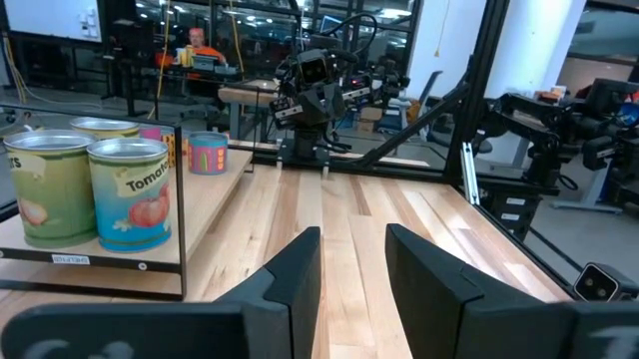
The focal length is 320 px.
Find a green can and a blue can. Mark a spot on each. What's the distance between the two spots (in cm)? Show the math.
Green can: at (47, 153), depth ≈ 27.8 cm
Blue can: at (127, 160), depth ≈ 28.4 cm
Gap across the image ≈ 6.7 cm
Depth gap = 28.4 − 27.8 = 0.6 cm
Distance = √(gap across the image² + depth gap²) = √(6.7² + 0.6²) = 6.7 cm
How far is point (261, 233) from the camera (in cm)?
47.1
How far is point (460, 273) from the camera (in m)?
0.069
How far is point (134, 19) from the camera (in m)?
3.415
